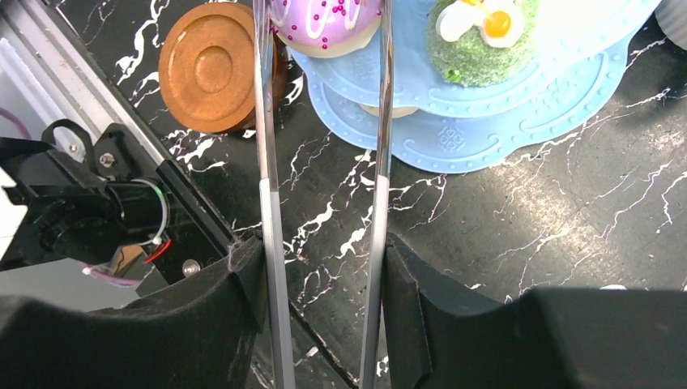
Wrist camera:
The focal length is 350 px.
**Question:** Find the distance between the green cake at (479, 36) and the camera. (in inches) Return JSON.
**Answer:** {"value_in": 6.0}

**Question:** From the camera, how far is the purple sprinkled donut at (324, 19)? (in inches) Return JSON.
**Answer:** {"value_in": 6.3}

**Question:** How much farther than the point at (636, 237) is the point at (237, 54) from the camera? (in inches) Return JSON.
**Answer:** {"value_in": 1.7}

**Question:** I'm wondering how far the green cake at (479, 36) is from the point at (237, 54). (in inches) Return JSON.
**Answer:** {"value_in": 8.3}

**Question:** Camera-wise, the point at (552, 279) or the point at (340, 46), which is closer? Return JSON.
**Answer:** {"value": "point at (340, 46)"}

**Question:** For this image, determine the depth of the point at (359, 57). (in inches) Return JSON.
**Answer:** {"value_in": 7.4}

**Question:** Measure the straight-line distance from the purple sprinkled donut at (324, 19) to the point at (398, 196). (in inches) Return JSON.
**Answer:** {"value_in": 6.5}

